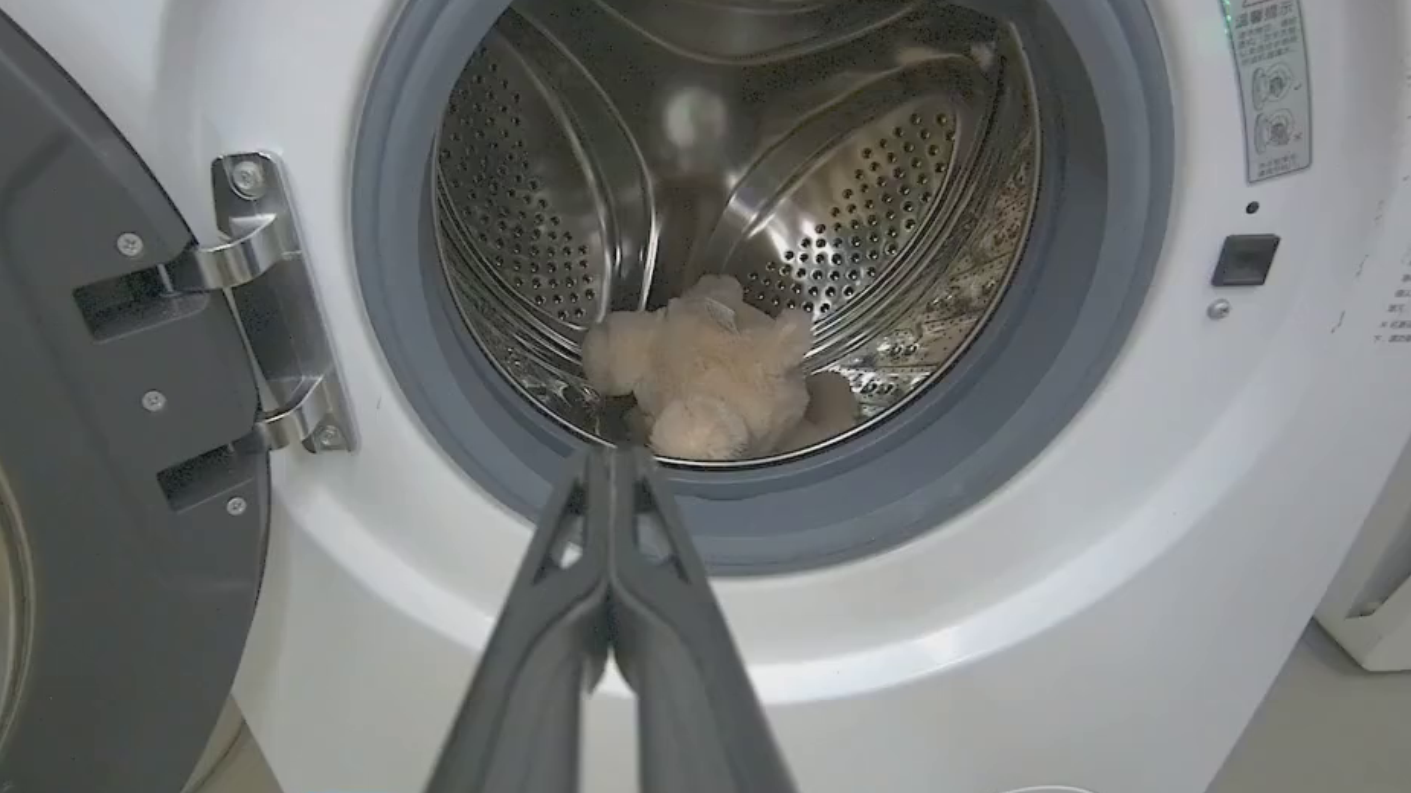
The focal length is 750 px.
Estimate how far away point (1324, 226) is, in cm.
29.8
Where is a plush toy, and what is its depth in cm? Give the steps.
Position in the image: (702, 357)
Endpoints: (584, 368), (800, 368)
Span in pixels = 800 - 584 = 216 px
Physical span ≈ 16.4 cm
Depth = focal length × physical span / span in pixels = 750 × 16.4 / 216 = 56.9 cm
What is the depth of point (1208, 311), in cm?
32.3
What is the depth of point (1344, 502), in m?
0.350
